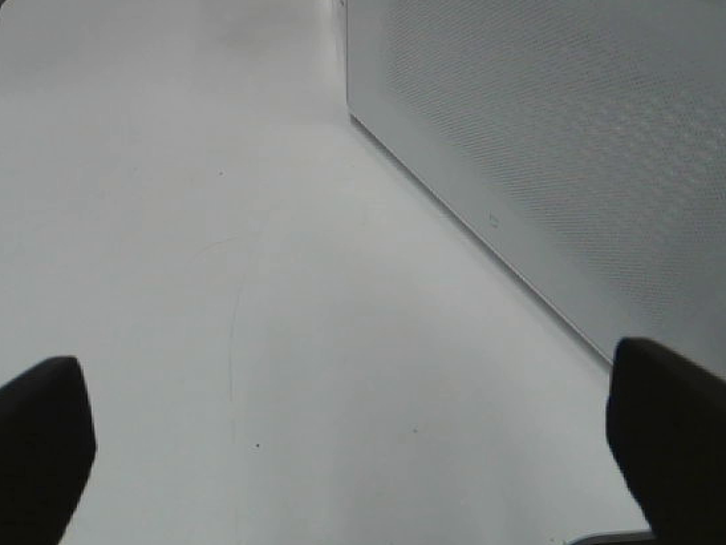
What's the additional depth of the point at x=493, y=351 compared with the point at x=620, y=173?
around 96 millimetres

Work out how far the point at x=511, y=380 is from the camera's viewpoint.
around 405 millimetres

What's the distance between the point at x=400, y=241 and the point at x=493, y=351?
around 105 millimetres

